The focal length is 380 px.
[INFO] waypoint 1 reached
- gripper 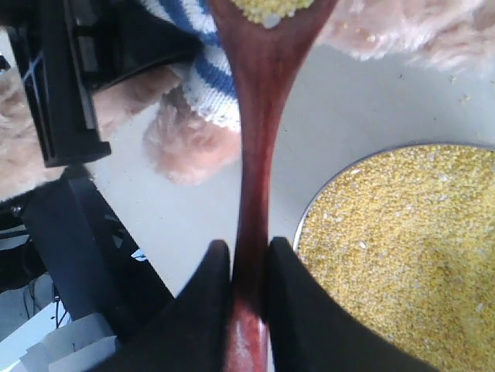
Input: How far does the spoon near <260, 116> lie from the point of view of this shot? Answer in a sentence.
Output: Looking through the camera, the spoon near <260, 116> is about 10.8 cm away.
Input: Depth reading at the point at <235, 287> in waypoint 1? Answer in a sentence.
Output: Judging by eye, the point at <235, 287> in waypoint 1 is 11.0 cm from the camera.
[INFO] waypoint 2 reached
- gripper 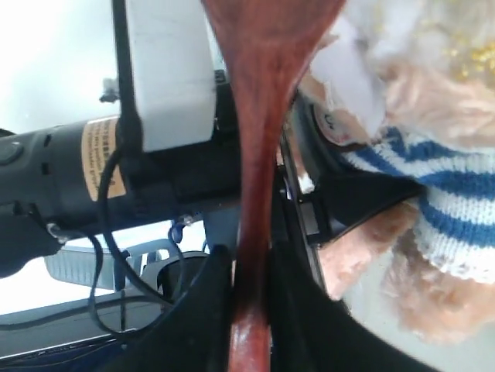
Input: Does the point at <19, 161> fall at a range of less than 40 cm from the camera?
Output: yes
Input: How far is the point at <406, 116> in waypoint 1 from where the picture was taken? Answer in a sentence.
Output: From where the picture was taken, the point at <406, 116> in waypoint 1 is about 23.9 cm away.
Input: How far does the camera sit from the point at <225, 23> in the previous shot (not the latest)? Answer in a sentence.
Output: Seen from the camera, the point at <225, 23> in the previous shot (not the latest) lies at a depth of 10.5 cm.
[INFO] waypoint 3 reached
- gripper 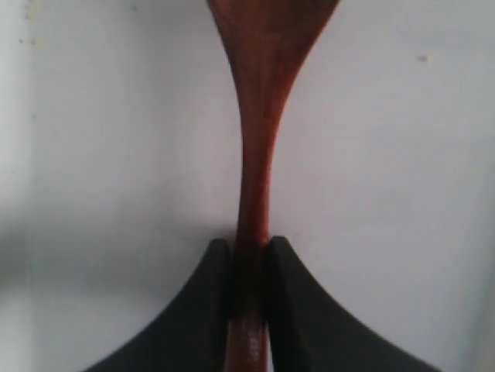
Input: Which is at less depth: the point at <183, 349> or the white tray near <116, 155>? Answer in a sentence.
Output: Of the point at <183, 349> and the white tray near <116, 155>, the shallower in depth is the point at <183, 349>.
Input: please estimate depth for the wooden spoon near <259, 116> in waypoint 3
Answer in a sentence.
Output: The camera sees the wooden spoon near <259, 116> in waypoint 3 at a depth of 9.9 cm.
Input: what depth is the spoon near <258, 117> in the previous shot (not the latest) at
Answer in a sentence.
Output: From where the picture was taken, the spoon near <258, 117> in the previous shot (not the latest) is about 11.0 cm away.
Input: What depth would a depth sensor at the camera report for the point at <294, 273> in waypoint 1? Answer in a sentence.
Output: The point at <294, 273> in waypoint 1 is at a depth of 9.5 cm.
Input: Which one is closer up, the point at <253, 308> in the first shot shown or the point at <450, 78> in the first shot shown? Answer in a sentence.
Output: Of the point at <253, 308> in the first shot shown and the point at <450, 78> in the first shot shown, nearest the camera position is the point at <253, 308> in the first shot shown.
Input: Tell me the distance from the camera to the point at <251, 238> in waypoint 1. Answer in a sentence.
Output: The distance between the lens and the point at <251, 238> in waypoint 1 is 10.9 cm.
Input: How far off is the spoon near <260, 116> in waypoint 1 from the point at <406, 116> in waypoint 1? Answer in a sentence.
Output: A string stretched from the point at <406, 116> in waypoint 1 to the spoon near <260, 116> in waypoint 1 would measure 16.3 cm.
